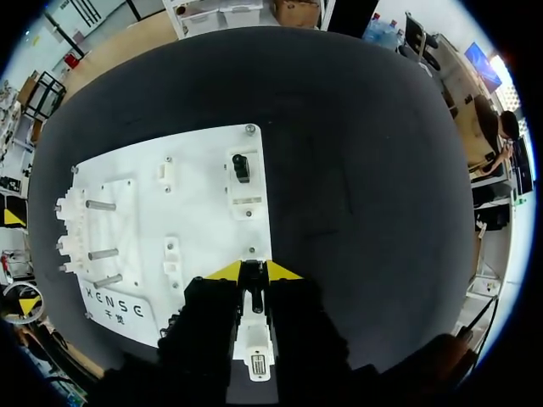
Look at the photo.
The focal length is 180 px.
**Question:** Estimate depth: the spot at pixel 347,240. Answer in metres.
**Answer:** 0.157 m

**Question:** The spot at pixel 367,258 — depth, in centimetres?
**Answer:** 15.4 cm

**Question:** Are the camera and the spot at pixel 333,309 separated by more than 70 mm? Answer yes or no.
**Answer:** yes

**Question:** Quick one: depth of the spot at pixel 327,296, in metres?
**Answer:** 0.150 m

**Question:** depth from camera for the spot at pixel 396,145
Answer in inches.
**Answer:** 6.7 in

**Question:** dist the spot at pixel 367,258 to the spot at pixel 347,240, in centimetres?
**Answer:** 3.3 cm

